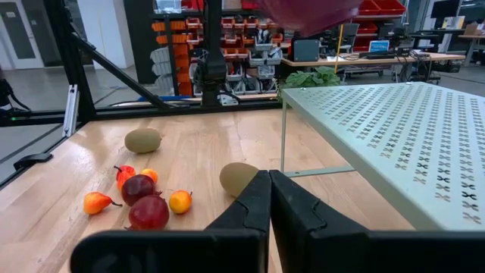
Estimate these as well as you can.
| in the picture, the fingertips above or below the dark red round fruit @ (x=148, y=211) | above |
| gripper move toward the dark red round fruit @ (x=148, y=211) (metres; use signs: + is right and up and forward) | [-0.125, -0.130, 0.148] |
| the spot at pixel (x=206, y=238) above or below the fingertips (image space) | below |
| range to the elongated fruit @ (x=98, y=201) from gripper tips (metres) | 0.325 |
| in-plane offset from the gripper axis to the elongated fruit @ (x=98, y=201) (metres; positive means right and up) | [-0.215, -0.149] |
